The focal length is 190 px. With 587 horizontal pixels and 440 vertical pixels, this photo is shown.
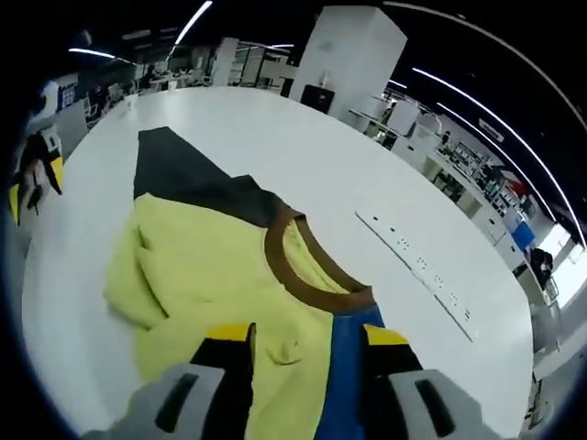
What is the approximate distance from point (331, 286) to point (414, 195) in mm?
418

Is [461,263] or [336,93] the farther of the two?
[336,93]

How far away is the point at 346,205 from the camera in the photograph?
0.303 metres

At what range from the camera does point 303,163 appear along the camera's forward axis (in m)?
0.363

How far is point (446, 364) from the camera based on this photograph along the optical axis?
0.149m

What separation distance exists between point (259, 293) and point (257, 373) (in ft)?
0.223

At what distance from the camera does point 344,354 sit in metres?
0.137

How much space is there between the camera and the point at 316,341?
14.1cm

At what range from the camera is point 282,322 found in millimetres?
145

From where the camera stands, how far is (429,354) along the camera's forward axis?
15.7cm

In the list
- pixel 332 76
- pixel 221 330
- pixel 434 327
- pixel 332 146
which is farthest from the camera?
pixel 332 76

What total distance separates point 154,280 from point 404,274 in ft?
0.937

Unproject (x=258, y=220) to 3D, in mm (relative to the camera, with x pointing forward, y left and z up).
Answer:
(214, 53, 17)

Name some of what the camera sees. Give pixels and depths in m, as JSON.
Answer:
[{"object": "brown collar", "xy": [298, 275], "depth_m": 0.179}]

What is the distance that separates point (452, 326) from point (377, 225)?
0.200 metres

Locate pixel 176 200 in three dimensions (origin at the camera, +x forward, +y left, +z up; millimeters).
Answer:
(199, 159, 44)

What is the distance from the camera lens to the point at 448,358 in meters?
0.154

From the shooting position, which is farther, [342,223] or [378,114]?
[378,114]
